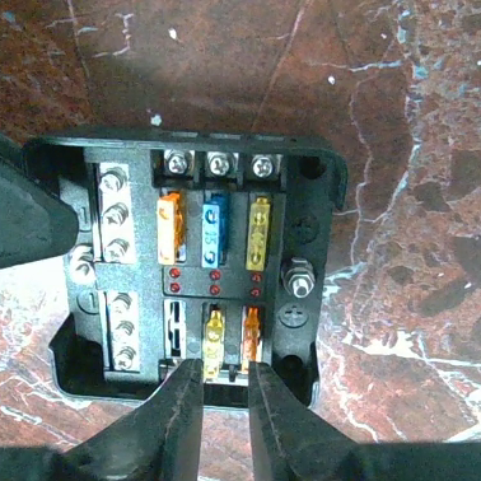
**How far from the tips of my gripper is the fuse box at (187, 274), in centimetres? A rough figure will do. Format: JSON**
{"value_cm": 3}

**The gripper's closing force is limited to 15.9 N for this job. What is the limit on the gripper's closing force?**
15.9 N

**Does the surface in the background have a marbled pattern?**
Yes, the surface is reddish brown with pale, marble-like veins.

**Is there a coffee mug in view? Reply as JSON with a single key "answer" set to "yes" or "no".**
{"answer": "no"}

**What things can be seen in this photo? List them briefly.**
Fuse box, colored fuses, screws, dark gripper parts, marbled surface

